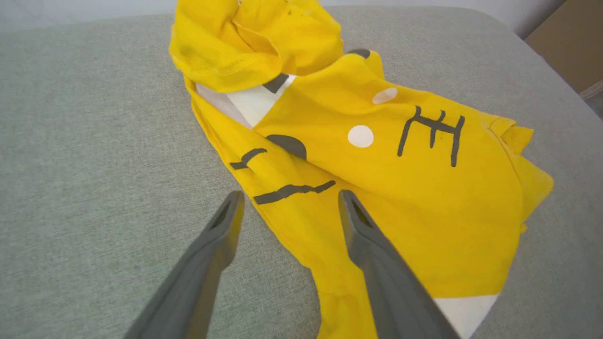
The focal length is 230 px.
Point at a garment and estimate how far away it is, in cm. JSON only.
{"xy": [319, 131], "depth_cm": 16.5}
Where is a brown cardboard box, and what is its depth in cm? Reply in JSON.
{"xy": [553, 43], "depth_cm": 67.3}
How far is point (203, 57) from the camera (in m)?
0.146
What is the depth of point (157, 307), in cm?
5.4
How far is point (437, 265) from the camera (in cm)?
13.7
